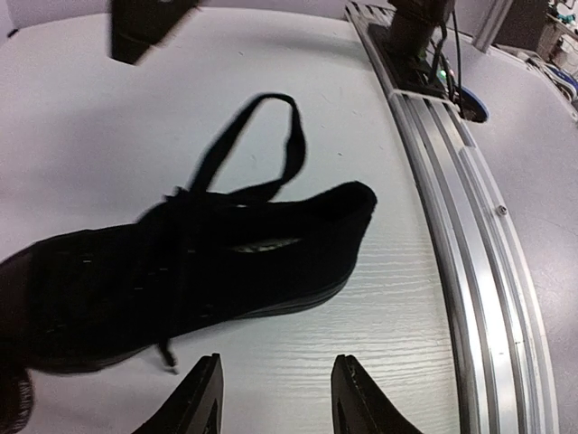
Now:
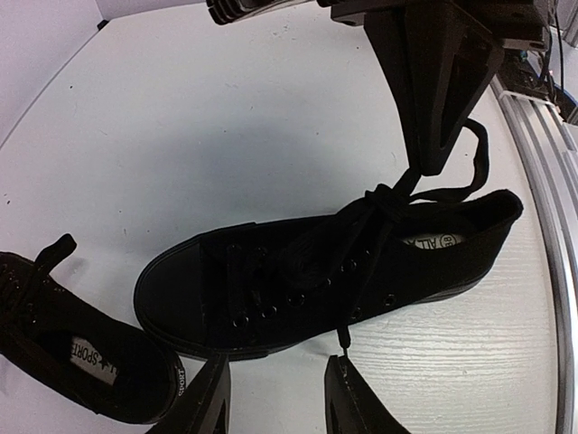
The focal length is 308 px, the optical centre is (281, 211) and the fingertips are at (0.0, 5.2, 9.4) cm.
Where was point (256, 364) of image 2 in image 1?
[92, 380]
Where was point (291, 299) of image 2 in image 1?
[98, 307]
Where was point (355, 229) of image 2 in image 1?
[149, 235]
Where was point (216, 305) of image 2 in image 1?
[36, 311]
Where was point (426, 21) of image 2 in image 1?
out of view
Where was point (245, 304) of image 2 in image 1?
[58, 311]
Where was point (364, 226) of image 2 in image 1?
[160, 232]
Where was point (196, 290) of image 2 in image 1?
[21, 296]
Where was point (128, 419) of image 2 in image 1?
out of view
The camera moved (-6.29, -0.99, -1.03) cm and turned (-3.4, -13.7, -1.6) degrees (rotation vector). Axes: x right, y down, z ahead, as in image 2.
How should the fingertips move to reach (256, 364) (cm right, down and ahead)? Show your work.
In image 1: (92, 380)
Lens distortion: too large to triangulate
Estimated depth ≈ 18.7 cm
Right of the camera ≈ -1.6 cm
Down from the camera ≈ 10.2 cm
From the fingertips = (right, down, depth) − fingertips = (-1.6, 10.2, 18.7) − (0.0, 5.2, 9.4) = (-1.6, 5.0, 9.3) cm
Would the fingertips close on that exact spot? no
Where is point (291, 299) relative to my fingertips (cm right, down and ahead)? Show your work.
In image 1: (98, 307)
Lens distortion: too large to triangulate
Estimated depth ≈ 16.1 cm
Right of the camera = (x − centre x) × depth ÷ focal length = (291 − 281) × 16.1 ÷ 308 = 0.5 cm
Down from the camera = (y − centre y) × depth ÷ focal length = (299 − 211) × 16.1 ÷ 308 = 4.6 cm
From the fingertips = (right, down, depth) − fingertips = (0.5, 4.6, 16.1) − (0.0, 5.2, 9.4) = (0.5, -0.6, 6.7) cm
Would the fingertips close on that exact spot? no
